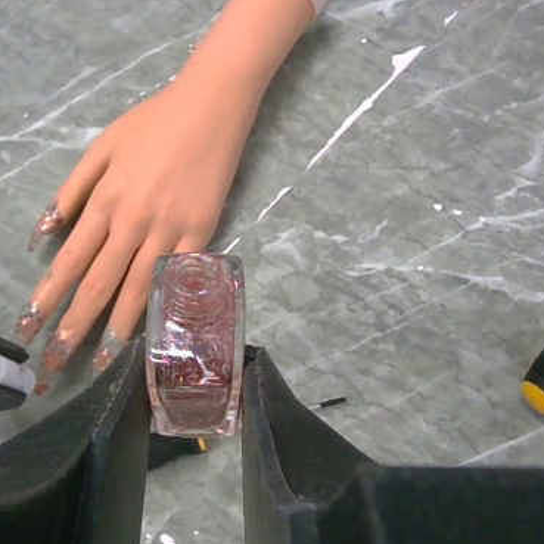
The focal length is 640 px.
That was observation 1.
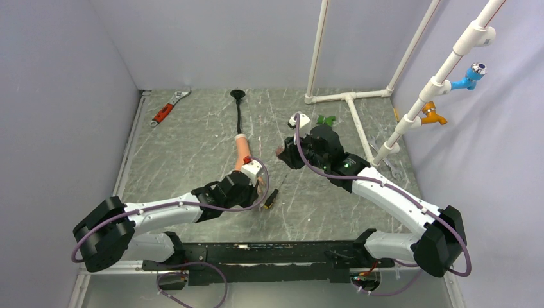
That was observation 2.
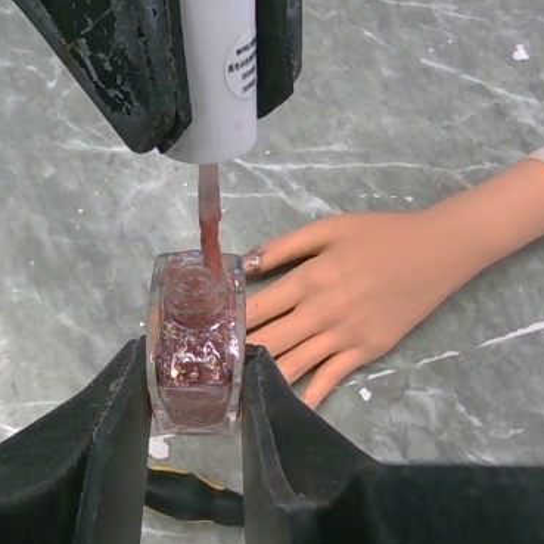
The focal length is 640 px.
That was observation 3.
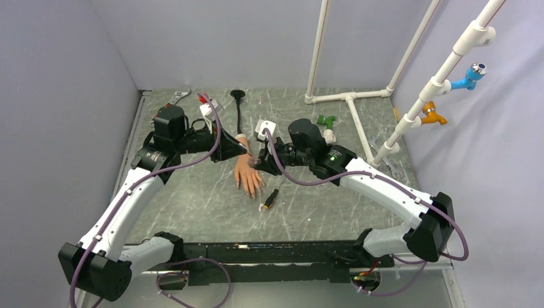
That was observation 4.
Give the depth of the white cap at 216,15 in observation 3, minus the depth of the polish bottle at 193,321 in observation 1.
-52 mm
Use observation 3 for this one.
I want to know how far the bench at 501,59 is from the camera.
436 mm
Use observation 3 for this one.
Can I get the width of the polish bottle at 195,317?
20 mm
